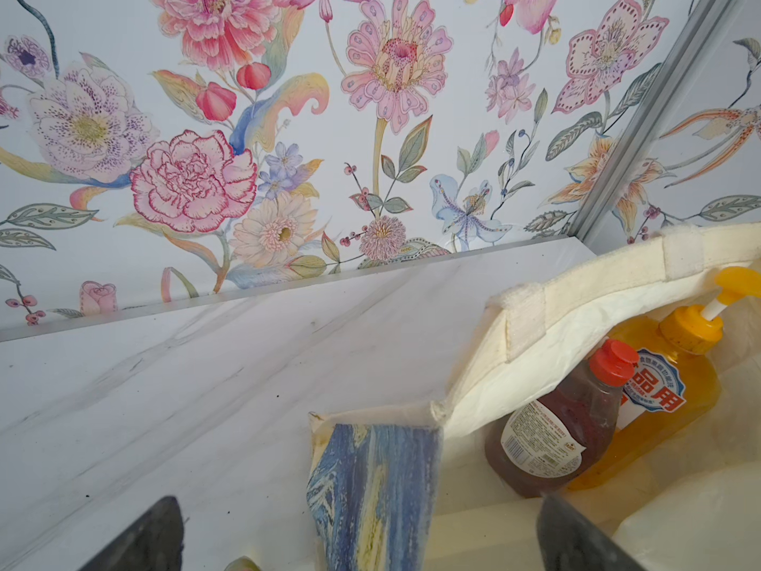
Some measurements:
With x increasing toward the image's left edge, which of the big orange dish soap bottle near (672, 391) or the dark red dish soap bottle near (543, 444) has the larger x? -> the dark red dish soap bottle
When the wrist drifts left in the image from above the dark red dish soap bottle near (543, 444), is it going toward or away from the big orange dish soap bottle near (672, 391)? -> away from
